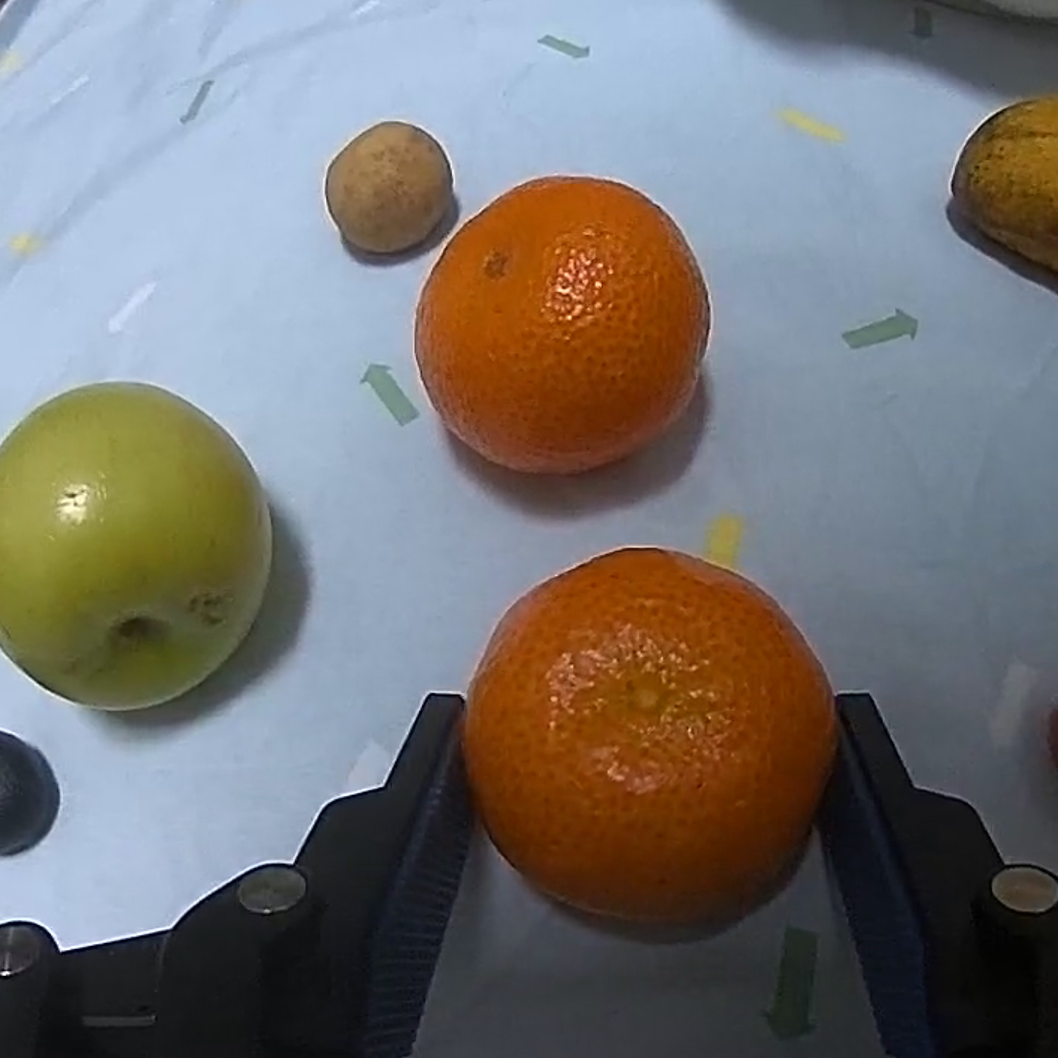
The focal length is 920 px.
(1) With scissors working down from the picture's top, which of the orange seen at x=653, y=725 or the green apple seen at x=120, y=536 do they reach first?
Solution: the green apple
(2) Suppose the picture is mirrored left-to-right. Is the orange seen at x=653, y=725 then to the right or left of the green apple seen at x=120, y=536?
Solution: left
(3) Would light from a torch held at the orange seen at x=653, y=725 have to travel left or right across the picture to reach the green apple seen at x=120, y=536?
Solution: left
